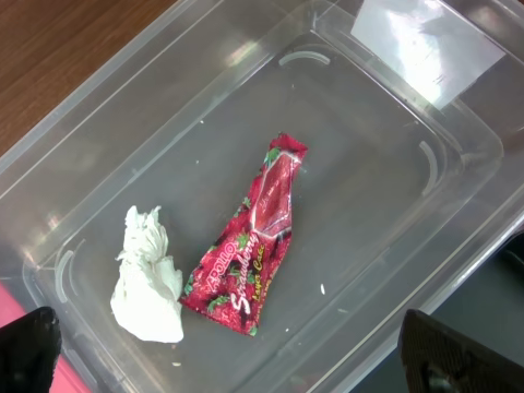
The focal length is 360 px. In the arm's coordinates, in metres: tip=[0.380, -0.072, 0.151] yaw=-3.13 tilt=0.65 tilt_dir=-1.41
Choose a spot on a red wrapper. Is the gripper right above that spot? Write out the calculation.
Red wrapper: pixel (249, 257)
Going straight down, the gripper lands at: (253, 292)
Error right in the picture ≈ -0.003 m
Error up in the picture ≈ 0.025 m
Picture right, in the arm's axes = (cos(yaw), sin(yaw)) = (cos(-3.13), sin(-3.13)) = (-1.000, -0.012)
Picture up, in the arm's axes = (-sin(yaw), cos(yaw)) = (0.012, -1.000)
Move = error right · picture right + error up · picture up = -0.003 · (-1.000, -0.012) + 0.025 · (0.012, -1.000) = (0.003, -0.025) m
Target = tip + move = (0.380, -0.072) + (0.003, -0.025) = (0.383, -0.097) m
Distance to move = √(0.003² + (-0.025)²) = 0.025 m
Lined up (within 0.02 m)? 0.025 ≥ 0.02, so no
